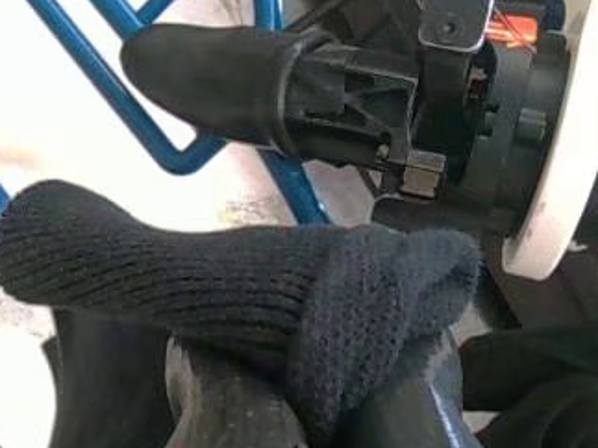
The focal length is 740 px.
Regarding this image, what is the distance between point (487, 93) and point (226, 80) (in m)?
0.07

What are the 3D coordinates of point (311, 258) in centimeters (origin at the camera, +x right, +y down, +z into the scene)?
(0.1, 0.3, 7.3)

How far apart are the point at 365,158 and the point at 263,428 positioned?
0.13 meters

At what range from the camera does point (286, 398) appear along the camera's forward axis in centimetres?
6.7

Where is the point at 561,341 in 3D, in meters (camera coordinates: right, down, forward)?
(0.329, 0.149, 0.944)

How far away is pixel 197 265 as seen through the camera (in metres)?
0.08

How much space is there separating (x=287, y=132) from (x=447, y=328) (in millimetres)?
117

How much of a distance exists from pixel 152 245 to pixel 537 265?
0.407 feet

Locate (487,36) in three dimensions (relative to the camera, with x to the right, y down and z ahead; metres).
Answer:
(0.041, -0.041, 0.173)

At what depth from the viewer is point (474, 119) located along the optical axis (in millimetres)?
174

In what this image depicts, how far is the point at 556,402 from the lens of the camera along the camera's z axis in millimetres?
889

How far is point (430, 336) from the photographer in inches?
3.05

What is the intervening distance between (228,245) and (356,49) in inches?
4.81

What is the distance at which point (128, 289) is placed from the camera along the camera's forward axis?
0.08 metres

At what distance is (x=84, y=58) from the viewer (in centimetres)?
23.0

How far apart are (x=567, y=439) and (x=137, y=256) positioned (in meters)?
0.89

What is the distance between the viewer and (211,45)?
198 mm

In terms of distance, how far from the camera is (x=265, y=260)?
74 mm
